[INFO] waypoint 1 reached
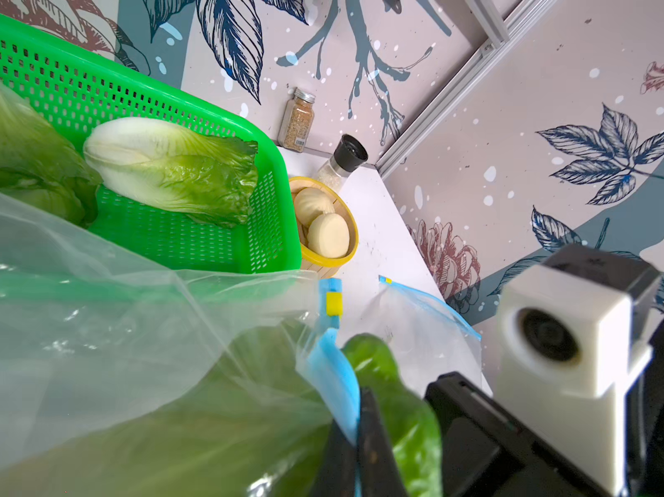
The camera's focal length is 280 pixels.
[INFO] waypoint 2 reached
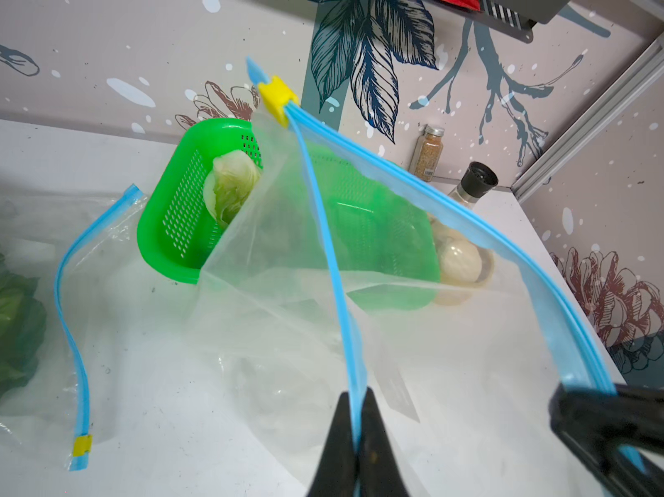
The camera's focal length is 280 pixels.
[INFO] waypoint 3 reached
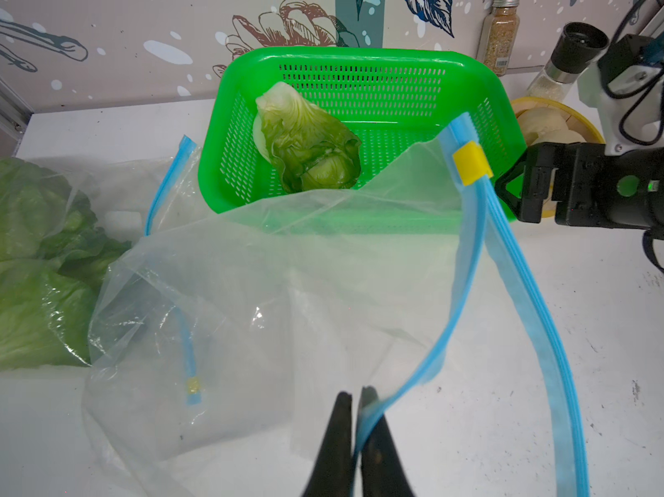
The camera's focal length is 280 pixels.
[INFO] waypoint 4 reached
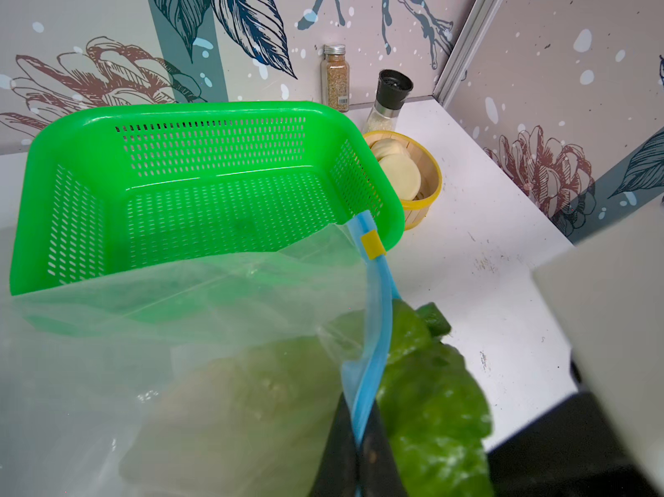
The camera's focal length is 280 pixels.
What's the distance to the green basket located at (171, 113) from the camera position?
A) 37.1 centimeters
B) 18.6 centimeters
A

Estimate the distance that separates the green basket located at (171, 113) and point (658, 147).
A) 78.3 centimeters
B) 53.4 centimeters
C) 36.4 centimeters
A

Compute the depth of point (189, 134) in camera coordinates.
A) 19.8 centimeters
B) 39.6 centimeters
B

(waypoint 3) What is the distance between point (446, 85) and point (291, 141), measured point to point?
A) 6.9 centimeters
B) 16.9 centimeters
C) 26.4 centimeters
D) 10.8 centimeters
C

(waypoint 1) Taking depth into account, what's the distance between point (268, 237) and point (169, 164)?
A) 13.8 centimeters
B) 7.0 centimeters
A

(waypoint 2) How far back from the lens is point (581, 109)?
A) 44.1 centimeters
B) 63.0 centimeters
B

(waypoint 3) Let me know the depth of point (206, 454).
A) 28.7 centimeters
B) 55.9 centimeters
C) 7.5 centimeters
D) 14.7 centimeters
A

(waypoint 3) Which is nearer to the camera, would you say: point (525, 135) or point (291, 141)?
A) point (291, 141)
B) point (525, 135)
A

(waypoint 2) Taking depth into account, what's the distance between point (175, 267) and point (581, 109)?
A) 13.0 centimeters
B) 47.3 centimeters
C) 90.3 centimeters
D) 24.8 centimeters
C

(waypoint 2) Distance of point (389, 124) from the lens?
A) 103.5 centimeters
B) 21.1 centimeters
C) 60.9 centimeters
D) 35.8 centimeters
C

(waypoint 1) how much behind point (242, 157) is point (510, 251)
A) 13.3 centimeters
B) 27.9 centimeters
B

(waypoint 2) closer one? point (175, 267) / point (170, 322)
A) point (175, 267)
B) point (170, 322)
A

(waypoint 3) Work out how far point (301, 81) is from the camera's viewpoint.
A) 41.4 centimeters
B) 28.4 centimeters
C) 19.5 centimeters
A

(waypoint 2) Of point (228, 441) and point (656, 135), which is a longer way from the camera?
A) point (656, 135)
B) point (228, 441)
A

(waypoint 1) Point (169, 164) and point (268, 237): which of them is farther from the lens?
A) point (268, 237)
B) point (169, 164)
A

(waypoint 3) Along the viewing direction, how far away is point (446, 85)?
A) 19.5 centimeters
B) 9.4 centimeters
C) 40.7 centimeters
C

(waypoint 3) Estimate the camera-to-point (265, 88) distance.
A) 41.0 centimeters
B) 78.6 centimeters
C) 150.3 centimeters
A

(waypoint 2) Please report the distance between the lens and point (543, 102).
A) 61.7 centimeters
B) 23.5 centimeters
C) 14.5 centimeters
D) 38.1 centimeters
A

